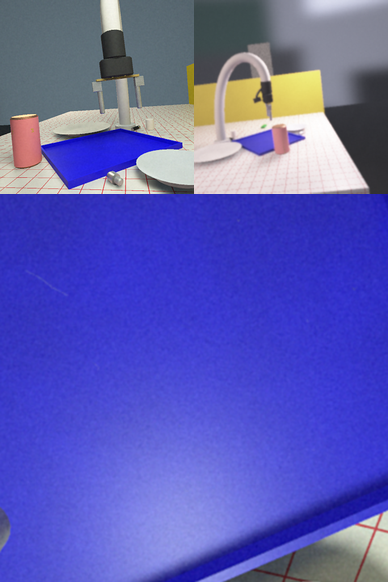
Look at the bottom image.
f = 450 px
(1) Distance of the spot at (124, 464) from the lens? (in inches) Return JSON.
Solution: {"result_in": 8}
(2) From the camera, how far is the spot at (124, 414)? (in inches) Return JSON.
Solution: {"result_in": 8}
(3) Along the viewing direction, how far away is the spot at (305, 455)? (in inches) Return JSON.
Solution: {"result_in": 9}
